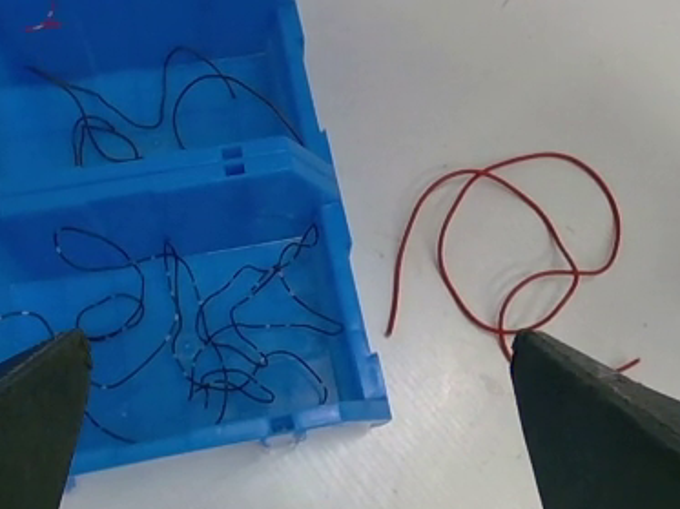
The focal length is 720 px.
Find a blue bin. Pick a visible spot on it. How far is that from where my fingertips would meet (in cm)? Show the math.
Where the fingertips would meet: pixel (299, 345), depth: about 14.9 cm
Blue bin: pixel (203, 278), depth: about 48.7 cm
Ahead = object depth - fingertip depth = 48.7 - 14.9 = 33.8 cm
Right of the fingertips: about -6.9 cm
Down from the fingertips: about -0.7 cm
Straight-line distance = sqrt(ahead^2 + right^2 + down^2) = sqrt(33.8^2 + (-6.9)^2 + (-0.7)^2) = 34.5 cm
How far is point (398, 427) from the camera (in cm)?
47.0
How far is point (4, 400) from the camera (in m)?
0.108
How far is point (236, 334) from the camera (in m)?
0.477
